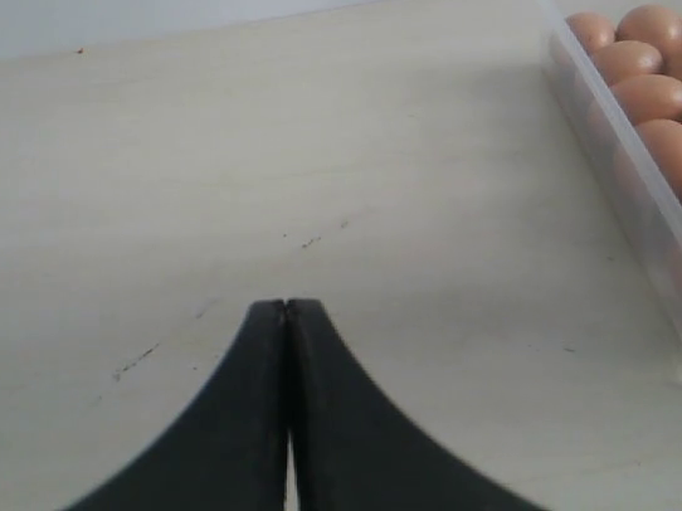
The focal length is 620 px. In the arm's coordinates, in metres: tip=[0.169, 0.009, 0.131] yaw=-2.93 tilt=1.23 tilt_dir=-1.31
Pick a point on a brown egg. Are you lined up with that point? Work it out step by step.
Brown egg: pixel (620, 61)
Where the gripper would land if lowered straight down: below the picture
Offset right in the picture ≈ 0.198 m
Offset up in the picture ≈ 0.276 m
Picture right, in the arm's axes = (cos(yaw), sin(yaw)) = (cos(-2.93), sin(-2.93)) = (-0.978, -0.210)
Picture up, in the arm's axes = (-sin(yaw), cos(yaw)) = (0.210, -0.978)
Move = offset right × picture right + offset up × picture up = 0.198 × (-0.978, -0.210) + 0.276 × (0.210, -0.978) = (-0.136, -0.312) m
New position = tip + move = (0.169, 0.009) + (-0.136, -0.312) = (0.033, -0.303) m
Length of the move = √((-0.136)² + (-0.312)²) = 0.340 m
Lined up (within 0.02 m)? 0.340 ≥ 0.02, so no
